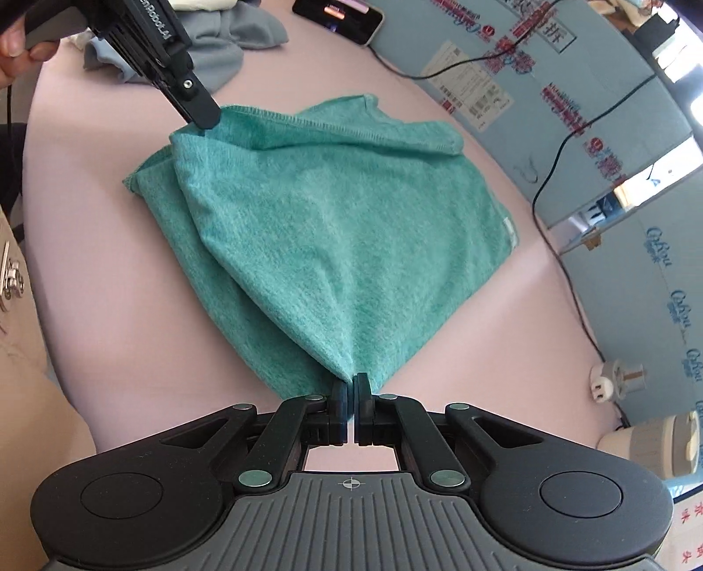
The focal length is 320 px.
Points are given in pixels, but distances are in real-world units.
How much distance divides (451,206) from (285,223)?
176 millimetres

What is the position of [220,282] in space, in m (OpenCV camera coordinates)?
(-0.076, -0.012, 0.178)

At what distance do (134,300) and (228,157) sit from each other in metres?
0.114

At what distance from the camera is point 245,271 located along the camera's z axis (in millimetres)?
152

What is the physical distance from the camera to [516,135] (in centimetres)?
36.5

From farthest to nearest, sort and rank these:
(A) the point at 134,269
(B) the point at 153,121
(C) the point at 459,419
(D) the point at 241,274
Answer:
(B) the point at 153,121
(A) the point at 134,269
(D) the point at 241,274
(C) the point at 459,419

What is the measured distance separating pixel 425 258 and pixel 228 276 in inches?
6.01

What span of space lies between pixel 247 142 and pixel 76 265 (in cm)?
14.9

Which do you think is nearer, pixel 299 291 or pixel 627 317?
pixel 299 291

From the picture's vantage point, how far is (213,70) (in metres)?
0.249

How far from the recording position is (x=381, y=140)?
271 mm

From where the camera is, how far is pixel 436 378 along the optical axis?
0.246 metres

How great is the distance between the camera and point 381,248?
0.791 feet

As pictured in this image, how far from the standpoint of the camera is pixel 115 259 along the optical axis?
17.2cm

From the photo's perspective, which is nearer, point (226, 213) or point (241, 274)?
point (241, 274)

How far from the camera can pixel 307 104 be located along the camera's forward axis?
0.296m

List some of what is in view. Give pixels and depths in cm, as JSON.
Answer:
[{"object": "teal towel", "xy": [333, 211], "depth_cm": 23.5}]

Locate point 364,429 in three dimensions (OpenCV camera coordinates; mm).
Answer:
(3, 38, 93)
